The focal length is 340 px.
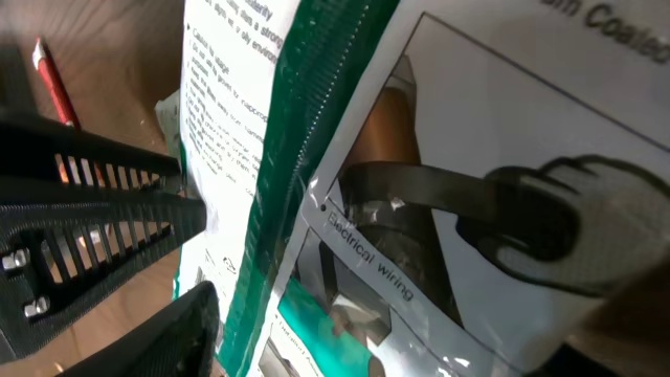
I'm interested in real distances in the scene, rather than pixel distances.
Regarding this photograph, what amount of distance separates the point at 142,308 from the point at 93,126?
17.9 centimetres

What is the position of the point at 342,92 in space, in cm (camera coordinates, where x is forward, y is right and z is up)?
(7.3, 0.2, 2.0)

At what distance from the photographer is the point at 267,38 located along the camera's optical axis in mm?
79

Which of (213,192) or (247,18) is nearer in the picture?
(247,18)

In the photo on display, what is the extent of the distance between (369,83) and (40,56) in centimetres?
43.8

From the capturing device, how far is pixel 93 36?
0.831 ft

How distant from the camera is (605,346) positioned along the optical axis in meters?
0.074

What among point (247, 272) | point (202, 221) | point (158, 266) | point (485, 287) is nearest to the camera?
point (485, 287)

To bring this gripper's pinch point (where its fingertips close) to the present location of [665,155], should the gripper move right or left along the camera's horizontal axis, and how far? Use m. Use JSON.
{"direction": "right", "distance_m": 0.050}

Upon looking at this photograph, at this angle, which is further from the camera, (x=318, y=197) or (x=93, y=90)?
(x=93, y=90)

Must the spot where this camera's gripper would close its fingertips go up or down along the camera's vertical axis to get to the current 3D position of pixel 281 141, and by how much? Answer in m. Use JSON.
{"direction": "up", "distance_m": 0.046}

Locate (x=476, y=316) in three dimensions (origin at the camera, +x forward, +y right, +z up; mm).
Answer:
(74, 32, -29)

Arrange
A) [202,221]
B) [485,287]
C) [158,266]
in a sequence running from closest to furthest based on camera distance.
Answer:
[485,287] → [202,221] → [158,266]

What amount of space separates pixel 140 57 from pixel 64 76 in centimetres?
20.3

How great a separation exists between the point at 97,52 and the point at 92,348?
2.110 ft

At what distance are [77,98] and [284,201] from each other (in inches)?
13.23

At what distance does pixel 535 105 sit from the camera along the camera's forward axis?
0.056 metres

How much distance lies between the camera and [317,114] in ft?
0.254

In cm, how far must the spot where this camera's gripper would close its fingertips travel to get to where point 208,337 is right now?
3.7

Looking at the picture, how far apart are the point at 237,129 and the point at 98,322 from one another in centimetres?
59.5

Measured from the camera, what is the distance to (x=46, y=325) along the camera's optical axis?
12.0cm

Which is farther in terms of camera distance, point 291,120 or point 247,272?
point 247,272

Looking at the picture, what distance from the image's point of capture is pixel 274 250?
0.336 feet

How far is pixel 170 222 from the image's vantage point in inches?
5.42

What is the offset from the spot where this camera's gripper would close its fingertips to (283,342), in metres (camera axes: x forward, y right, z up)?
(0.023, -0.017, -0.019)

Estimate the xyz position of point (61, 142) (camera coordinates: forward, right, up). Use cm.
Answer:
(14.4, -11.6, 1.9)

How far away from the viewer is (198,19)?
0.093 meters
